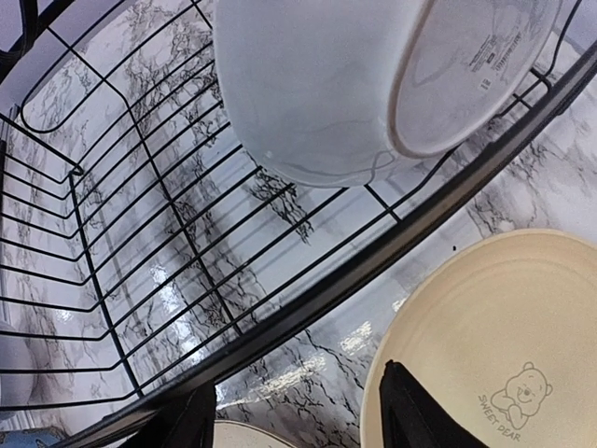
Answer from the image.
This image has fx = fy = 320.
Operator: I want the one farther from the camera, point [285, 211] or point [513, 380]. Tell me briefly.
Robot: Point [285, 211].
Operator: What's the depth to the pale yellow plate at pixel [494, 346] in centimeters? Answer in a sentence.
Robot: I'd say 15.7 cm.
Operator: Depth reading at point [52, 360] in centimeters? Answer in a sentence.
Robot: I'd estimate 25.3 cm.
